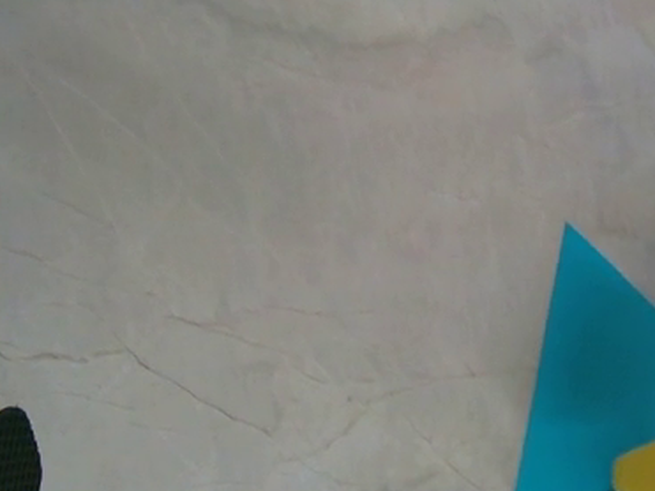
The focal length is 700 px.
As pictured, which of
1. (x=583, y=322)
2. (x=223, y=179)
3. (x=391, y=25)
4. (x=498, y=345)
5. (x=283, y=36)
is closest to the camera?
(x=223, y=179)

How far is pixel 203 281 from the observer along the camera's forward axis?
229 mm

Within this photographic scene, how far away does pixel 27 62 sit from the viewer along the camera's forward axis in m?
0.195

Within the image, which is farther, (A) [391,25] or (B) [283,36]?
(A) [391,25]

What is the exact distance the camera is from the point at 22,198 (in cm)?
19.3

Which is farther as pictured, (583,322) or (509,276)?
(583,322)

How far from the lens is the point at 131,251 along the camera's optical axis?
21.3cm

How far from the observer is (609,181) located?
1.383 ft

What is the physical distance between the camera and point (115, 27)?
0.212 metres

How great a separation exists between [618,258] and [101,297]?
328mm

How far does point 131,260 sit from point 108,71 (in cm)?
5.8

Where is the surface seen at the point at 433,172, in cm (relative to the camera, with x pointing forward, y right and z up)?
(30.9, 4.8, 3.3)

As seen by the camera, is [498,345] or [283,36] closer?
[283,36]

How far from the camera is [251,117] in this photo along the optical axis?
24.4 cm

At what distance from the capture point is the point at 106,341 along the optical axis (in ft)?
0.679

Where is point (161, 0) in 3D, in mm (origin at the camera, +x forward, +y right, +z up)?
(223, -54, 80)

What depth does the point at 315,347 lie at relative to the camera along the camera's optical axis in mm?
258

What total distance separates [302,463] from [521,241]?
166mm

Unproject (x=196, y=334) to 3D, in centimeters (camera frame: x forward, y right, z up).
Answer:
(22.6, -4.1, -2.8)

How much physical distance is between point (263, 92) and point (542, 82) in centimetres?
19.7

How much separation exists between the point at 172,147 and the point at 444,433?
0.554ft

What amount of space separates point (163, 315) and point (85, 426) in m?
0.038

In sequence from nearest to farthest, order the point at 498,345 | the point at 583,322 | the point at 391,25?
the point at 391,25, the point at 498,345, the point at 583,322
